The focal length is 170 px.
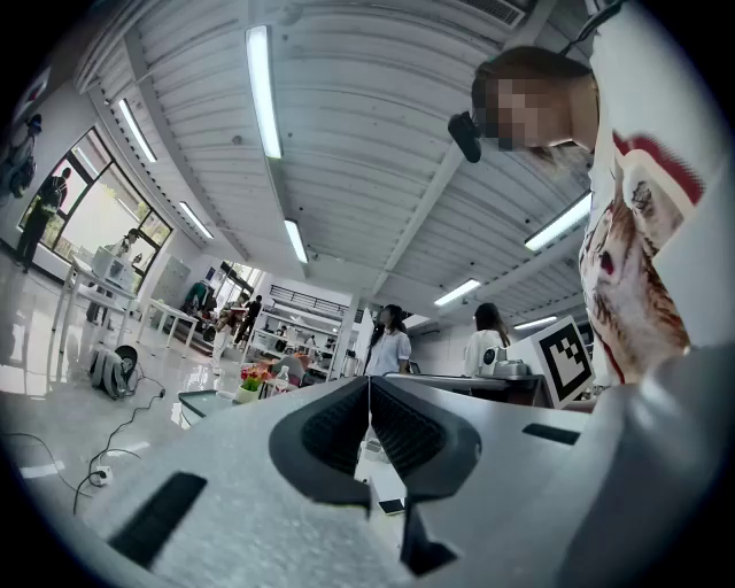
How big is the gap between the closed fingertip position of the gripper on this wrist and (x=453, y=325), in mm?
6048

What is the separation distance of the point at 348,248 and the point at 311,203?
3.732 feet

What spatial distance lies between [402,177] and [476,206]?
0.968 m

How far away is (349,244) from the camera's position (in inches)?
123.94

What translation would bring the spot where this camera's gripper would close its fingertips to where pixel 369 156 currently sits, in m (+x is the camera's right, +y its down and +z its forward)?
(0.003, -1.528, 1.489)

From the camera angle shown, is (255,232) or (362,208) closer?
(362,208)

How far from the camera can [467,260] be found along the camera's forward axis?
2732 mm

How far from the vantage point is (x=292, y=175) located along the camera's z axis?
1948 millimetres

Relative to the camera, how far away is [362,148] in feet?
5.003

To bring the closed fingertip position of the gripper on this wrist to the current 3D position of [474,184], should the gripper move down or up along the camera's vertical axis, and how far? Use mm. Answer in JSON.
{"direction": "up", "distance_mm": 1257}

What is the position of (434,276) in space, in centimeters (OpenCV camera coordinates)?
(138.2, -33.8, 346.3)

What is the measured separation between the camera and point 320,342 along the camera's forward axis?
4.074 meters

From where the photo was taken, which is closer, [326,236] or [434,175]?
[434,175]

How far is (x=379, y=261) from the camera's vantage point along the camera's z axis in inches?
136.85

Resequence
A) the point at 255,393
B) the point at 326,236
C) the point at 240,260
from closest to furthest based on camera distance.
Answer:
the point at 255,393 < the point at 326,236 < the point at 240,260

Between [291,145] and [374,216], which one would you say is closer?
[291,145]

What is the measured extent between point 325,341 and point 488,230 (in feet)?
13.088

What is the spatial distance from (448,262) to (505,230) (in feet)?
3.716

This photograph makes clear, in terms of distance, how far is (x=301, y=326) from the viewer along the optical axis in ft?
12.581

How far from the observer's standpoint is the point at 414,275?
141.62 inches

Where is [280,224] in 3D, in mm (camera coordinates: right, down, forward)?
(-1663, -1296, 2975)

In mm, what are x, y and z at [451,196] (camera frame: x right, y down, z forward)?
(997, -1140, 1797)

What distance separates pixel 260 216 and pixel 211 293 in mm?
4313

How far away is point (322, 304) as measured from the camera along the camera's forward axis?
18.206ft

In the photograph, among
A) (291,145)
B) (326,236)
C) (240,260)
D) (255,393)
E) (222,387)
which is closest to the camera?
(255,393)

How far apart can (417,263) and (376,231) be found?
105.2 cm

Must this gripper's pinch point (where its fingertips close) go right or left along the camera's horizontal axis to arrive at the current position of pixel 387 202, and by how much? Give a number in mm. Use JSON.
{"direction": "right", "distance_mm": 248}
